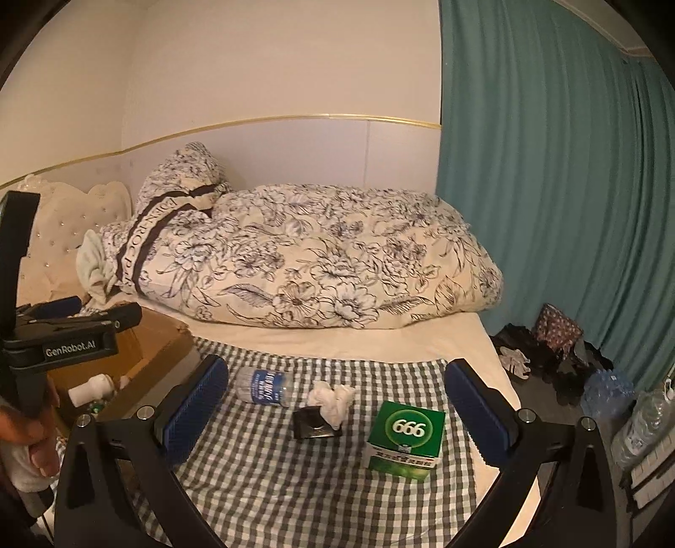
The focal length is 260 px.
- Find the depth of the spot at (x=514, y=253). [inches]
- 47.2in
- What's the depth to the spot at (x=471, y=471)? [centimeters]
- 26.0cm
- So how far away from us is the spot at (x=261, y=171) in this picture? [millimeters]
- 1199mm
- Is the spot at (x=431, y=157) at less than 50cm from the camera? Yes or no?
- no
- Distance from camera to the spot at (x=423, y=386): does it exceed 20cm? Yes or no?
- yes
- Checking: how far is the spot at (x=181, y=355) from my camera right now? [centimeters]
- 33.0cm
